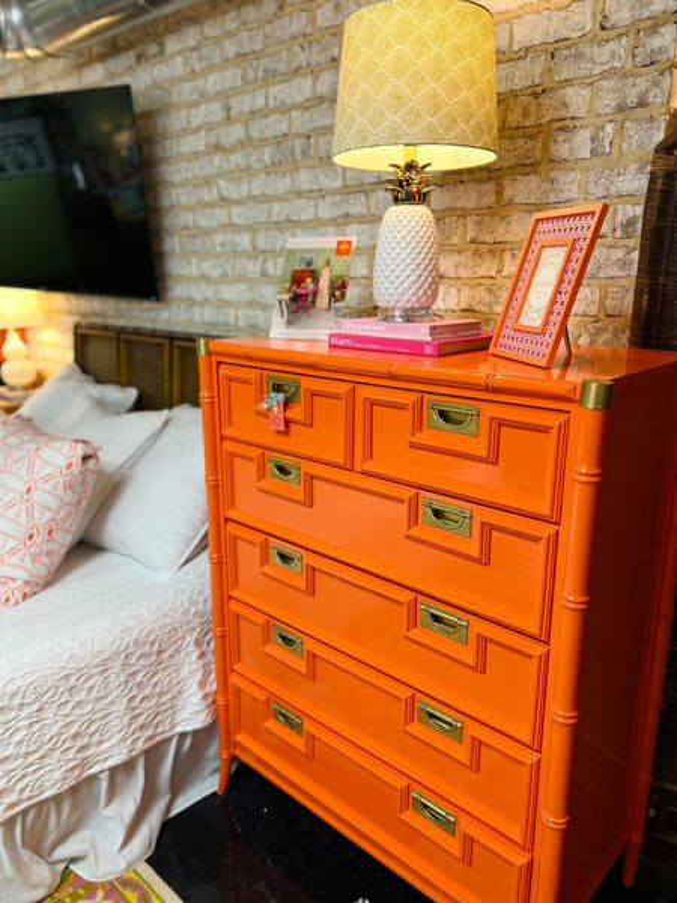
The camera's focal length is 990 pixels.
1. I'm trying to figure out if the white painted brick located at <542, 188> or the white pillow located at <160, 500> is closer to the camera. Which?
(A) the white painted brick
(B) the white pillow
(A)
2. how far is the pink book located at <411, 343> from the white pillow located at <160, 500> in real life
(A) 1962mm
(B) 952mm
(B)
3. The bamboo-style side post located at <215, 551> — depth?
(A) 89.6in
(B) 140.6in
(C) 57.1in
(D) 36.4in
(A)
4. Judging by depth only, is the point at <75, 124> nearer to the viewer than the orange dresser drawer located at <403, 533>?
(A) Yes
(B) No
(B)
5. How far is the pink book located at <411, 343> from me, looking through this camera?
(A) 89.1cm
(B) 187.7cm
(B)
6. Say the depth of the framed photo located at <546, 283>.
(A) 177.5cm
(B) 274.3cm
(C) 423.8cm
(A)
